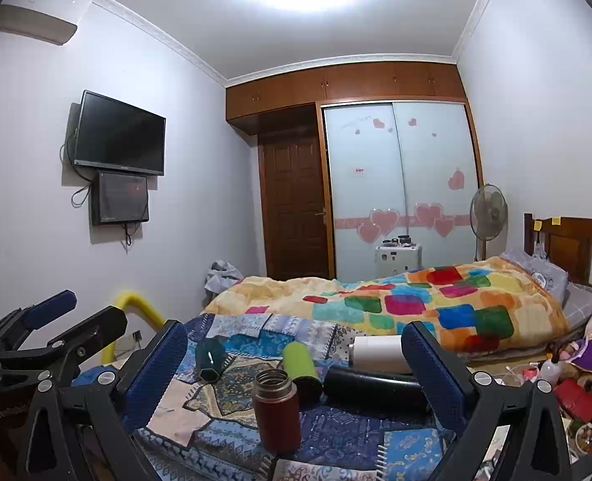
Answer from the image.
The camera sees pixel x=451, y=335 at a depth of 69.5cm.
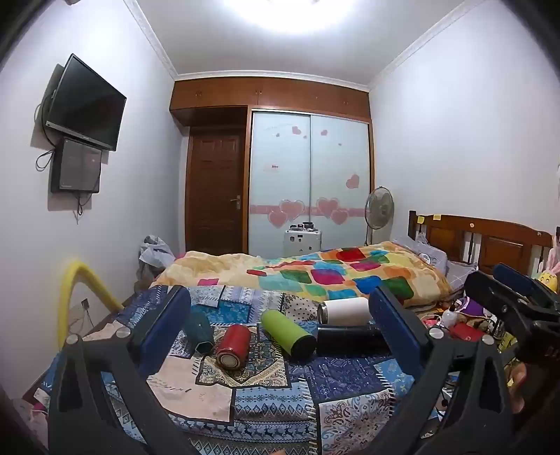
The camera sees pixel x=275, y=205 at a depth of 242.7cm.
